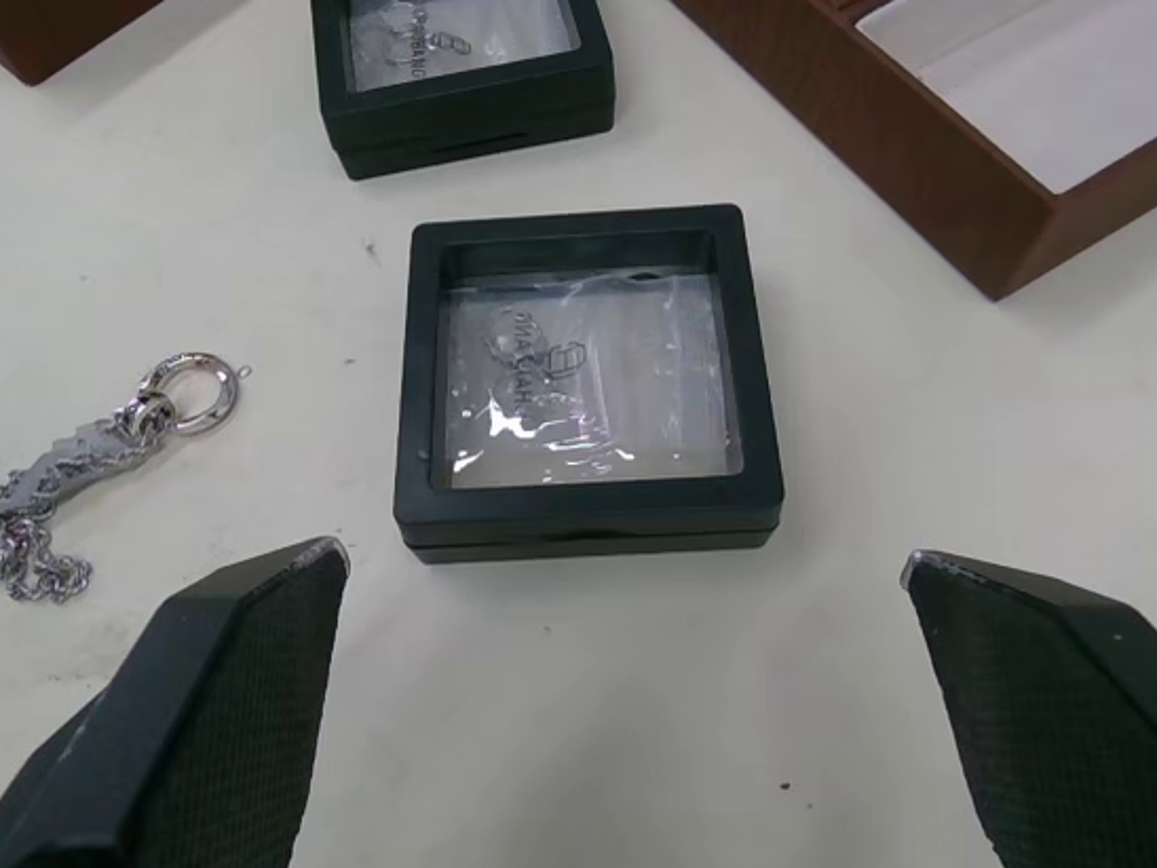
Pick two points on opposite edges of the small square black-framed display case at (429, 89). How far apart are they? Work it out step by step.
Actual size ≈ 6.6 cm
Edge pixels: (319, 89), (615, 89)
Size in pixels = 615 − 319 = 296 px
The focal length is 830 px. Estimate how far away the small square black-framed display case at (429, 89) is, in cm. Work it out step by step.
Distance = focal length × actual size / size in pixels = 830 × 6.6 / 296 = 18.5 cm
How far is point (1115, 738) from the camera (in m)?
0.066
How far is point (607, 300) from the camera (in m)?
0.169
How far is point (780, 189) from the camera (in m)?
0.184
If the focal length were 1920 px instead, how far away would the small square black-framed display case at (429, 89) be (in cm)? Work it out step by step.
Distance = focal length × actual size / size in pixels = 1920 × 6.6 / 296 = 42.8 cm
